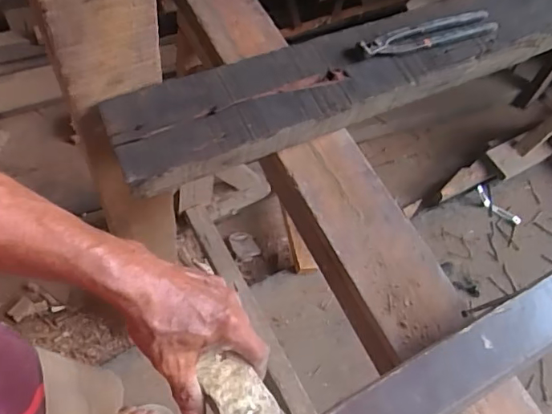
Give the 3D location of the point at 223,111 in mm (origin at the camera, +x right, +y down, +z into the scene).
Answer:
(-65, -118, 621)

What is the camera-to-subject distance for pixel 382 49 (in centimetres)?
67.4

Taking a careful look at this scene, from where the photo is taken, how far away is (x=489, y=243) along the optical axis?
1.489 m

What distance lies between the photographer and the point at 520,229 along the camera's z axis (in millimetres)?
1505

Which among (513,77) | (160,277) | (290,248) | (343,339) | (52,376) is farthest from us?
(513,77)

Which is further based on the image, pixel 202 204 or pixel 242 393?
pixel 202 204

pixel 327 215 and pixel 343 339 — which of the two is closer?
pixel 327 215

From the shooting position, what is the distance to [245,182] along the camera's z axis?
4.620ft

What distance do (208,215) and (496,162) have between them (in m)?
0.916

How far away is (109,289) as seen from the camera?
0.376 m

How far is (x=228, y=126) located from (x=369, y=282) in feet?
0.828

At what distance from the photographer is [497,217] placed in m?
1.528

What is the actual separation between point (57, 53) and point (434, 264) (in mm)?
487

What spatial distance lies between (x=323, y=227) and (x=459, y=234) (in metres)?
0.999

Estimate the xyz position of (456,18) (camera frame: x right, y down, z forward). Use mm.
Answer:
(256, -266, 709)

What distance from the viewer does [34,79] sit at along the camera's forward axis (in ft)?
4.982

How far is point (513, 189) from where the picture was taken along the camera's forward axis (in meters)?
1.581

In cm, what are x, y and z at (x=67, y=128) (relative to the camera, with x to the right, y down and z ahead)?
(-64.0, -24.0, 153.3)

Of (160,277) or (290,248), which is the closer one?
(160,277)

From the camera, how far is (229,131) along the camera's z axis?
609mm

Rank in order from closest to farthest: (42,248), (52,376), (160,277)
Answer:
(42,248) < (160,277) < (52,376)

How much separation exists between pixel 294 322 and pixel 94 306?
51.9 cm

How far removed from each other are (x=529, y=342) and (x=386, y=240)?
0.705 ft
